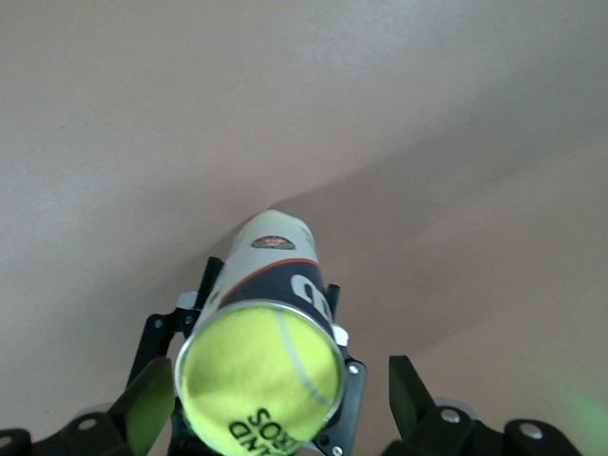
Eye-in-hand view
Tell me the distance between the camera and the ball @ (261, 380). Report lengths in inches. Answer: ~5.8 in
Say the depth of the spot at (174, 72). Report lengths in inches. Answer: ~12.2 in
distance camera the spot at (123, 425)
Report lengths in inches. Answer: ~4.4 in
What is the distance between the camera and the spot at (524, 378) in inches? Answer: ~17.2 in
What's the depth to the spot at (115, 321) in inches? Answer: ~14.7 in
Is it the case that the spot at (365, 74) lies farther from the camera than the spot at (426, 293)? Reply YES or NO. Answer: NO
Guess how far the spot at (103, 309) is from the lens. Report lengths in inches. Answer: ~14.5 in
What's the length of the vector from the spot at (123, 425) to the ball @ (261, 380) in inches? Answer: ~2.1 in
